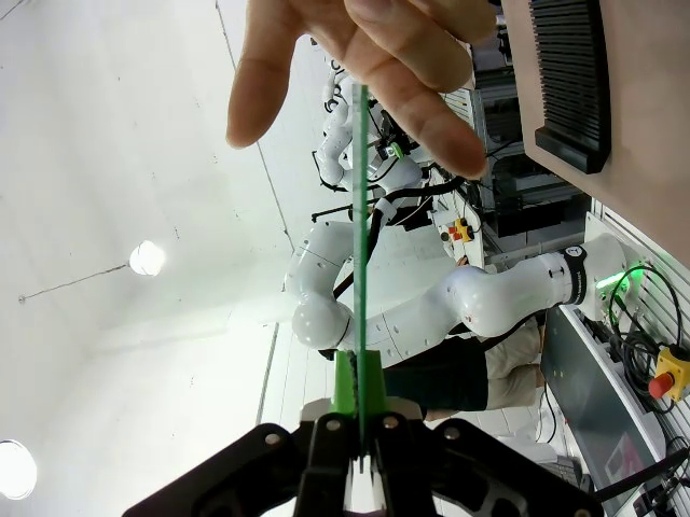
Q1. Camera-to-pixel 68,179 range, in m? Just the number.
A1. 4.22

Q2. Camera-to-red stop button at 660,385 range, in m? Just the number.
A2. 0.48

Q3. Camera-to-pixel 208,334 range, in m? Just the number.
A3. 4.23

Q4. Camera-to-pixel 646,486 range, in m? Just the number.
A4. 0.56

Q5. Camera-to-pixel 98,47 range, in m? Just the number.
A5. 3.51

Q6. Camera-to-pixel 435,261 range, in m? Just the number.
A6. 4.54

